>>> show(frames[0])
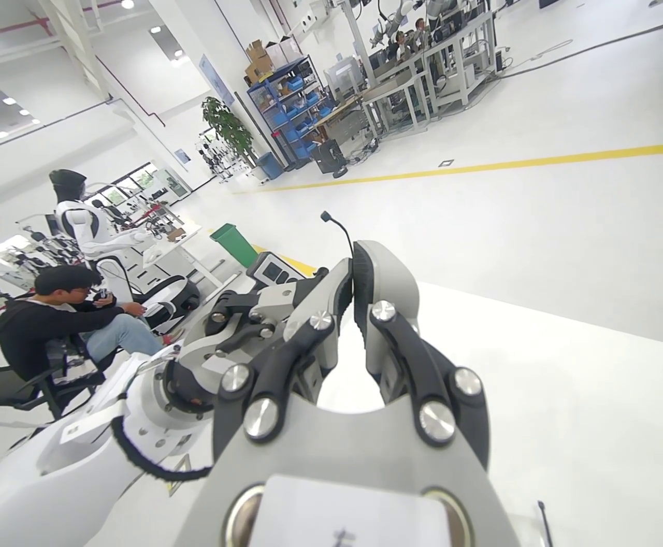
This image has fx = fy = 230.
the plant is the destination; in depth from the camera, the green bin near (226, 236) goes farther
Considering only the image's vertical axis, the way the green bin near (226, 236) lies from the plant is down.
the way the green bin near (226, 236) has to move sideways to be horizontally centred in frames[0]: right.
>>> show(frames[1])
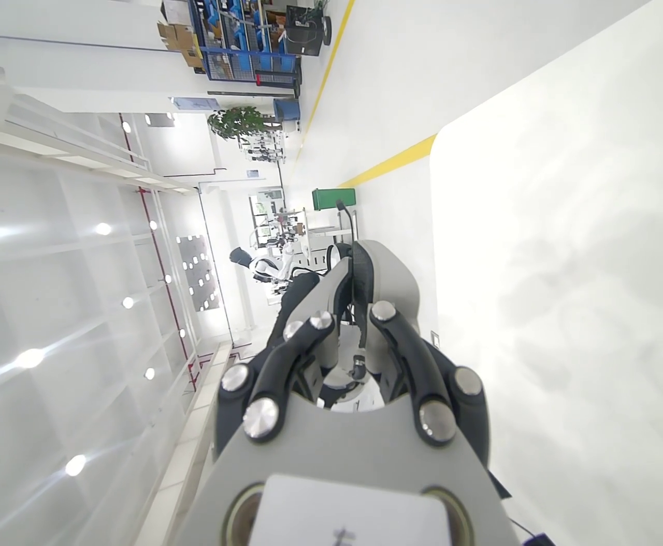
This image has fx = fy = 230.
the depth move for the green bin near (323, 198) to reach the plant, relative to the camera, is farther
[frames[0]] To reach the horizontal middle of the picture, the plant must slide right.
